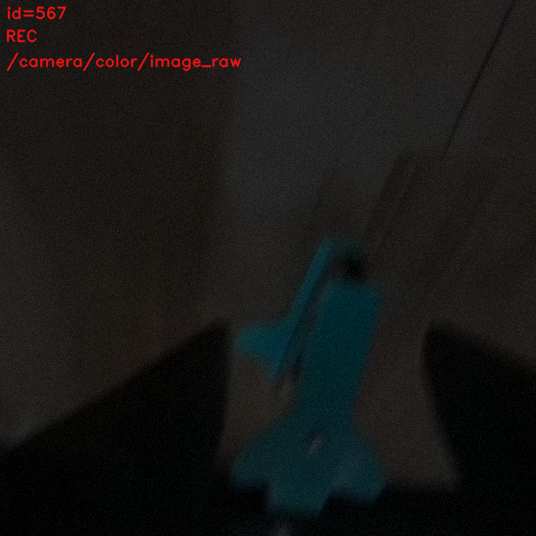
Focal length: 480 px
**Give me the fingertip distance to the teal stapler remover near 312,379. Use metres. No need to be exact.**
0.01

